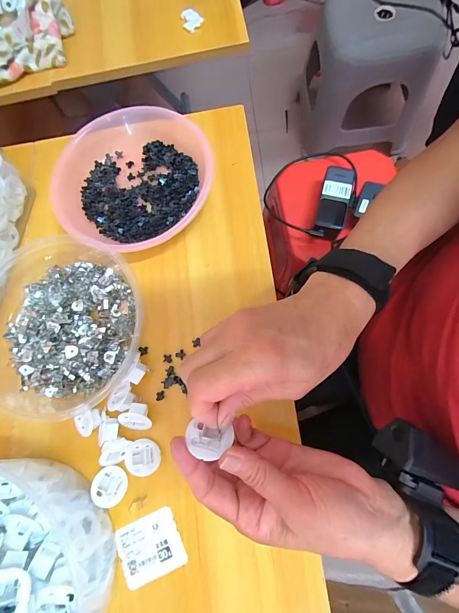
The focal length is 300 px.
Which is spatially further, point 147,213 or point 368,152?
point 368,152

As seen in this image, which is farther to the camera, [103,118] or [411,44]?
[411,44]

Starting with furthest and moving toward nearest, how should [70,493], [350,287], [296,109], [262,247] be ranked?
[296,109]
[262,247]
[70,493]
[350,287]

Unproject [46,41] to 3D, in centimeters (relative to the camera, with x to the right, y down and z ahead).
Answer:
(-26.6, -38.4, 41.8)

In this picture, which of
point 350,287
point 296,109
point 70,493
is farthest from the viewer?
point 296,109

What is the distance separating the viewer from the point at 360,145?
2.908 ft

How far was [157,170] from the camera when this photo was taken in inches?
14.90

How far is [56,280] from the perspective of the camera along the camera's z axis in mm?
337

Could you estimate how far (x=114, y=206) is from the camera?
36.7 centimetres

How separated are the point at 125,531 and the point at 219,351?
0.741 feet

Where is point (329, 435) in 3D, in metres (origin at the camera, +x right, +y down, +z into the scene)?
(0.117, 0.152, 0.357)

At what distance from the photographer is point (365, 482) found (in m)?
0.212

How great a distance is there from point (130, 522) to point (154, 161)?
15.90 inches

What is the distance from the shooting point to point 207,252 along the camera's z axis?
1.147 ft

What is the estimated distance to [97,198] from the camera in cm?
37.2

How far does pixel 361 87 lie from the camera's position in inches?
28.35

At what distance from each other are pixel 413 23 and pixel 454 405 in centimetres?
86.3

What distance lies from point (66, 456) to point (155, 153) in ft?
1.218

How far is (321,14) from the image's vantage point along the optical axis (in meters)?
1.049

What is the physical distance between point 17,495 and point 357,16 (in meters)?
1.011

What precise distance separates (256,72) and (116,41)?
63.3cm

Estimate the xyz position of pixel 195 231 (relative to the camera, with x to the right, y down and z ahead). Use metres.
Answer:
(-0.042, -0.092, 0.360)

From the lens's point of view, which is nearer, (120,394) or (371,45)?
(120,394)
